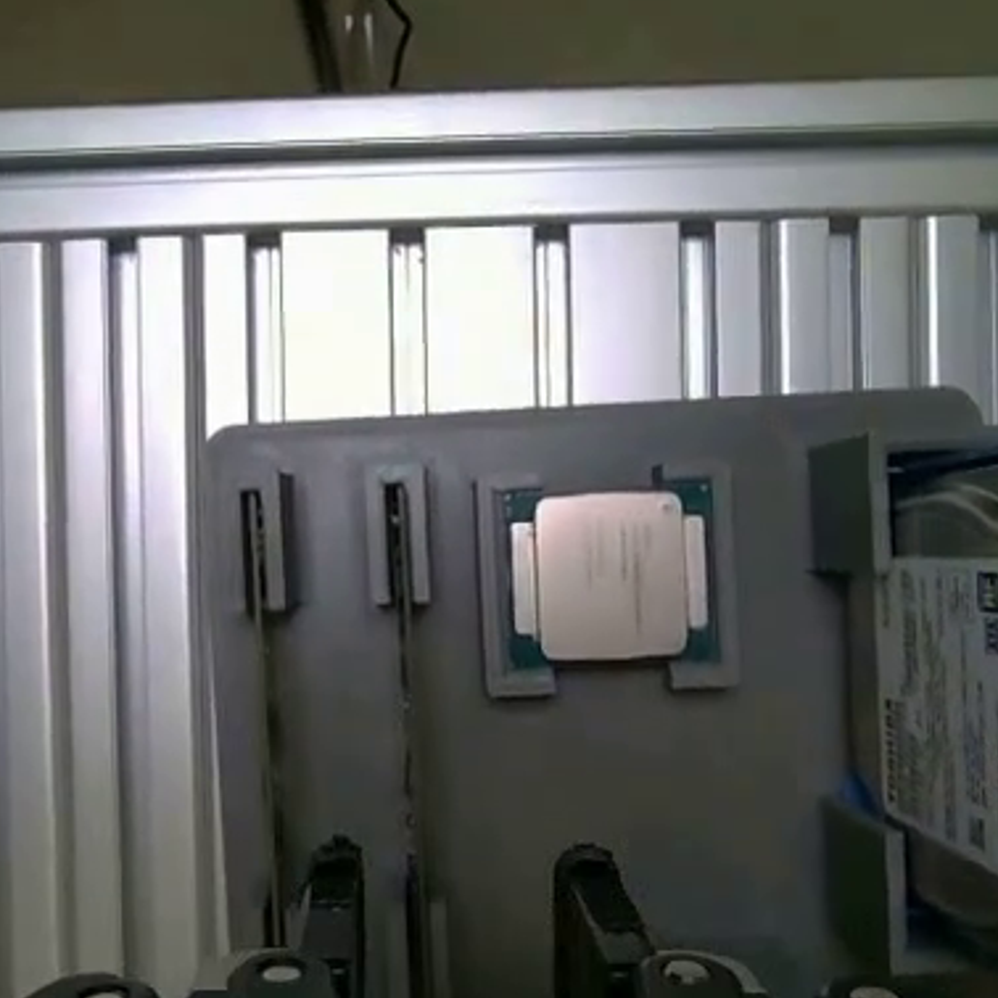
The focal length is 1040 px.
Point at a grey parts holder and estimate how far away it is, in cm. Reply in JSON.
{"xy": [719, 806], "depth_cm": 27.3}
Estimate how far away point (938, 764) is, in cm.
22.0
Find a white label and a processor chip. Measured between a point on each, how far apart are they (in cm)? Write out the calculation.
White label: pixel (967, 727), depth ≈ 20.6 cm
Processor chip: pixel (605, 574), depth ≈ 26.0 cm
Difference in the image plane ≈ 6.8 cm
Depth difference = 26.0 - 20.6 = 5.4 cm
Straight-line distance = √(difference in the image plane² + depth difference²) = √(6.8² + 5.4²) = 8.7 cm
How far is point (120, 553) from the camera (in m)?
0.292
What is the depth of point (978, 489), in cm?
20.5
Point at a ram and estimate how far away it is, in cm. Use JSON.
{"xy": [402, 777], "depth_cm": 27.6}
